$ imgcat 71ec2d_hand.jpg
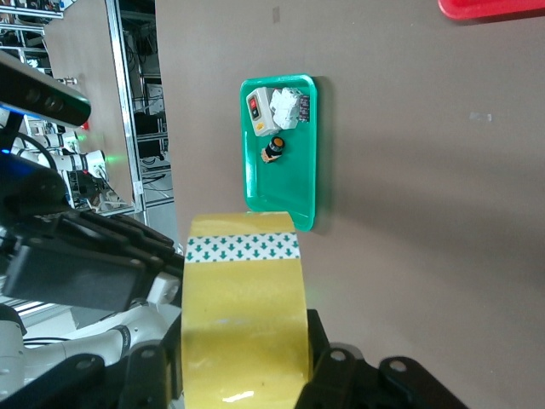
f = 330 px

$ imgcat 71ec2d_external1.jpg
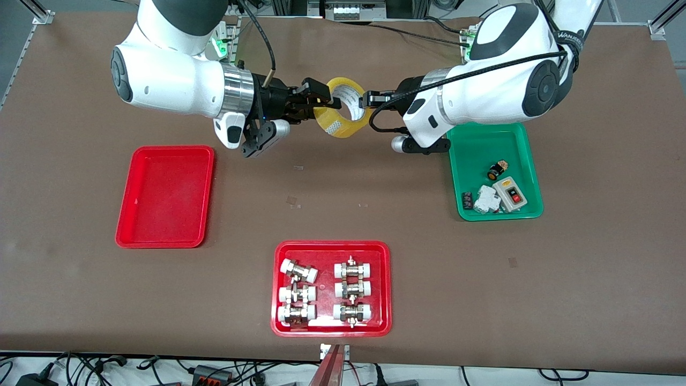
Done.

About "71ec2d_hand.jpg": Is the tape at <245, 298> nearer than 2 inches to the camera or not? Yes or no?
no
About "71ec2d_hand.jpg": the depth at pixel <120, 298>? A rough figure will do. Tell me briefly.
It's roughly 6 inches from the lens.
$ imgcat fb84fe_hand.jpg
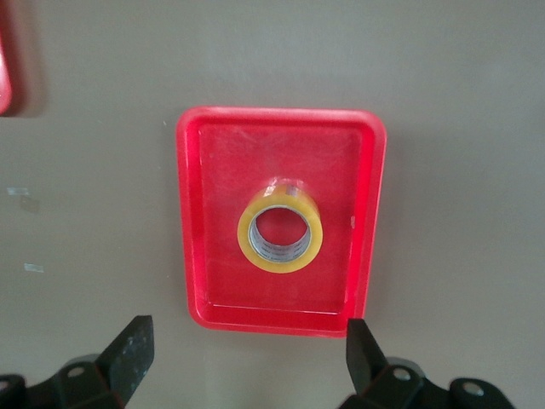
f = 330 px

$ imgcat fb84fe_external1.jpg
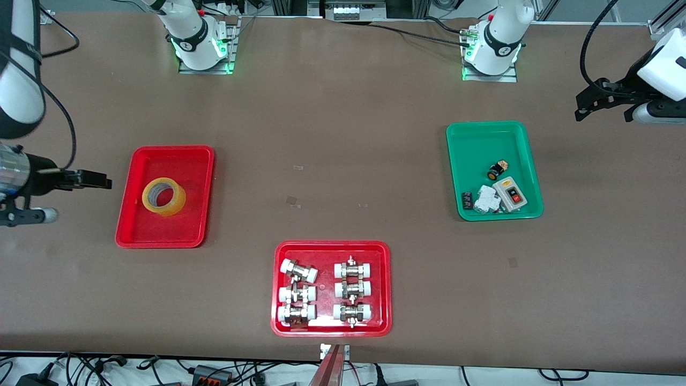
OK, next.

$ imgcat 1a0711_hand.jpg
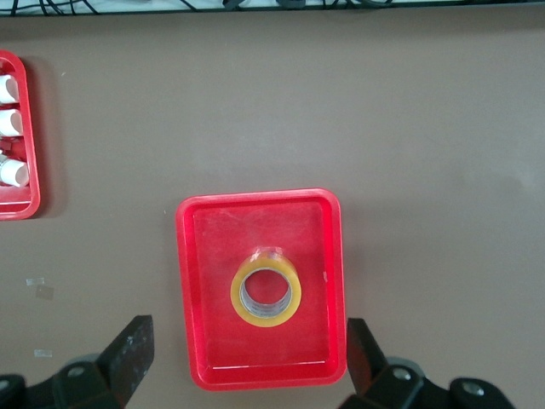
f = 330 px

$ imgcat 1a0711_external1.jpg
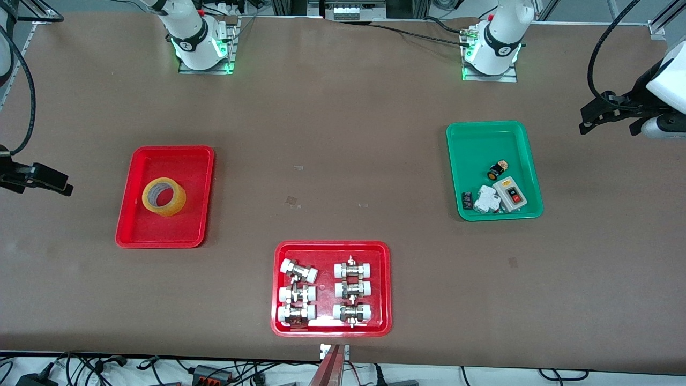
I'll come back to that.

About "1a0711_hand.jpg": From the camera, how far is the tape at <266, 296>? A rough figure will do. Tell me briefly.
The depth is 23 inches.
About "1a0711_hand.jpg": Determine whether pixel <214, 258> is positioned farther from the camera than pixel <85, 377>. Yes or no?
yes
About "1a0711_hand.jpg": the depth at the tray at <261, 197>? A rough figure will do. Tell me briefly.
Estimated at 21 inches.
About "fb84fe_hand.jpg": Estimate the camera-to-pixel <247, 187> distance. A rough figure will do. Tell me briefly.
That's 18 inches.
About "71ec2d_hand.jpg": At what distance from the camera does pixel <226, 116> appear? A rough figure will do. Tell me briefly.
I'd say 38 inches.
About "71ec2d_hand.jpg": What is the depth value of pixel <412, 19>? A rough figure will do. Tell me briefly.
Roughly 19 inches from the viewpoint.
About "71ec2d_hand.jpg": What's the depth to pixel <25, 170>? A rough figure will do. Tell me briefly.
Pixel <25, 170> sits about 7 inches away.
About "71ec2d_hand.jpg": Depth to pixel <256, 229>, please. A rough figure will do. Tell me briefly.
It's about 6 inches away.
